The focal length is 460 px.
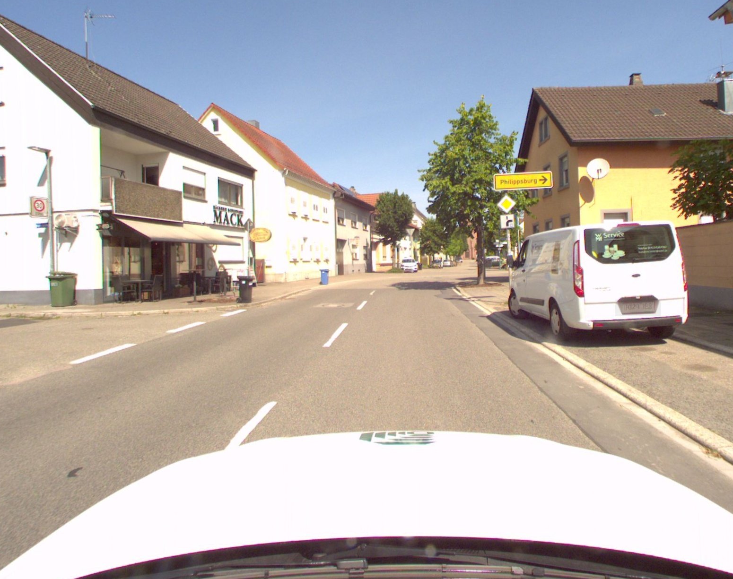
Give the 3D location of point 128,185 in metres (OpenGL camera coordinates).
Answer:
(-8.24, 3.59, -16.19)

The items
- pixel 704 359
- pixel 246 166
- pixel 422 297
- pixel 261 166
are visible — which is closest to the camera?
pixel 704 359

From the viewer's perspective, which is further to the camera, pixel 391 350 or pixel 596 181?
pixel 596 181

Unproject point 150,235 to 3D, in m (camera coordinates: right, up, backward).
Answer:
(-7.30, 1.85, -15.92)

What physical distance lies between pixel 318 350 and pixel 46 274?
43.0 ft

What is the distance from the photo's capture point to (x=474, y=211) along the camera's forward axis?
62.8 ft

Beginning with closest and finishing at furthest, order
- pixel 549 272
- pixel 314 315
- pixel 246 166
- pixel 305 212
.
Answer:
pixel 549 272 < pixel 314 315 < pixel 246 166 < pixel 305 212

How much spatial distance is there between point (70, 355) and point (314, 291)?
15.1 m

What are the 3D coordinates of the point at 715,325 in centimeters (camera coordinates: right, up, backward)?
(643, -66, -816)

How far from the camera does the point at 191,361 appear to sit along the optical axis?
722cm

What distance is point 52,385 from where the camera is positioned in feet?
19.9

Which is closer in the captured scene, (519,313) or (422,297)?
(519,313)

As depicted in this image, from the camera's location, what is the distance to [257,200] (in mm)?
29871

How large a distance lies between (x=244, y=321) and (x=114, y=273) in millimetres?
7876

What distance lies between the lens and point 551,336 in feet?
27.1

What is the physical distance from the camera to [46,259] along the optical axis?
52.7ft

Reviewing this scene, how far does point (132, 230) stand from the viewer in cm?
1808

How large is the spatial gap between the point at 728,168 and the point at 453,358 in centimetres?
864

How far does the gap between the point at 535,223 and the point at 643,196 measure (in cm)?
686

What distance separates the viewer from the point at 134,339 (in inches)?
377

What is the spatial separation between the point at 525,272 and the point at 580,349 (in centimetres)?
280

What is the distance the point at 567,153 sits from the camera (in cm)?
1996
